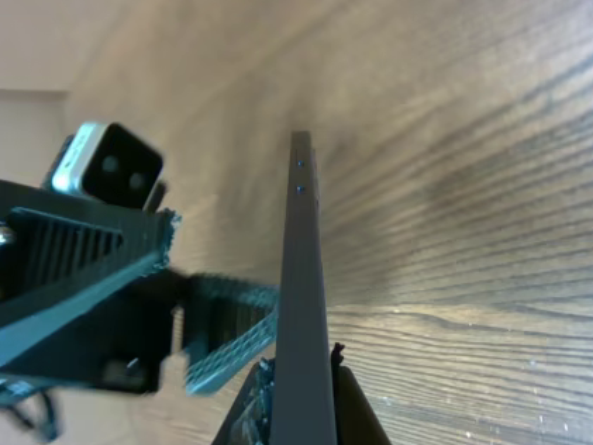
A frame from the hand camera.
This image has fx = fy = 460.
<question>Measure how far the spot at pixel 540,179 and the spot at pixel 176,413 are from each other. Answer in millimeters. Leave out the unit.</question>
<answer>603</answer>
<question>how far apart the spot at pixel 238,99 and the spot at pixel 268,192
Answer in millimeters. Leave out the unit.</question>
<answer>90</answer>
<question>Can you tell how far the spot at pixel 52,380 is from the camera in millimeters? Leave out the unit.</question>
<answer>189</answer>
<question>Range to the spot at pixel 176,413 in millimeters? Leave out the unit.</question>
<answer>662</answer>
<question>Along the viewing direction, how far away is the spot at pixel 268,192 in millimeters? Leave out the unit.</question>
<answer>404</answer>
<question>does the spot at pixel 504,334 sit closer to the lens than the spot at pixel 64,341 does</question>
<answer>no</answer>
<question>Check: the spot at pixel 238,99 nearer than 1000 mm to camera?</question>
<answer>yes</answer>
